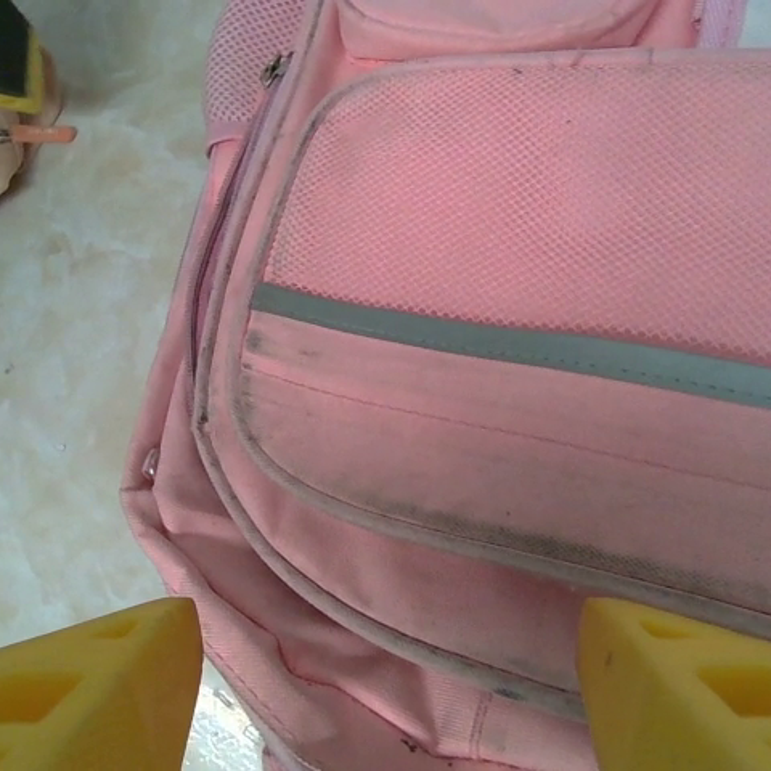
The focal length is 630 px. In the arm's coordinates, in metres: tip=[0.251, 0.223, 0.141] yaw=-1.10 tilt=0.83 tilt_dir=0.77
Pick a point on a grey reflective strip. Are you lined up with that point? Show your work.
Grey reflective strip: pixel (672, 370)
Spot straight below the gripper: (476, 622)
Error right in the picture: about 0.051 m
Error up in the picture: about 0.055 m
Picture right, in the arm's axes = (cos(yaw), sin(yaw)) = (cos(-1.10), sin(-1.10)) = (0.454, -0.891)
Picture up, in the arm's axes = (-sin(yaw), cos(yaw)) = (0.891, 0.454)
Move = error right * picture right + error up * picture up = 0.051 * (0.454, -0.891) + 0.055 * (0.891, 0.454) = (0.072, -0.020) m
Target = tip + move = (0.251, 0.223) + (0.072, -0.020) = (0.323, 0.203) m
Distance to move = sqrt(0.072^2 + (-0.020)^2) = 0.075 m
Lined up (within 0.02 m)? 0.075 >= 0.02, so no
